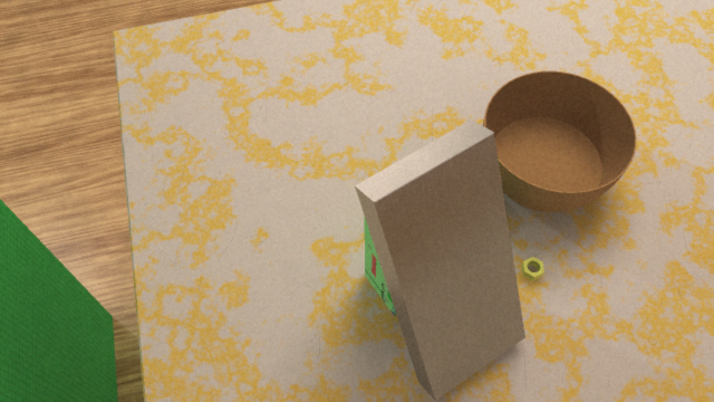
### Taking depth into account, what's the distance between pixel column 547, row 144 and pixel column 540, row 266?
12.3 cm.

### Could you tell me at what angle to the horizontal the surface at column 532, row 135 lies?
0°.

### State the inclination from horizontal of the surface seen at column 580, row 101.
78°.

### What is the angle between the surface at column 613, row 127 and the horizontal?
79°.

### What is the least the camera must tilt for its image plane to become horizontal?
30°.

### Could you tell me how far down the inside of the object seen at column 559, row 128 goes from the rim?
5.1 cm.

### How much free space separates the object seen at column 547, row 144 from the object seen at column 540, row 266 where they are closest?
4.2 cm.

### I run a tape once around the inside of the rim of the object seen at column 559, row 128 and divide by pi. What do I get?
12.3 cm.

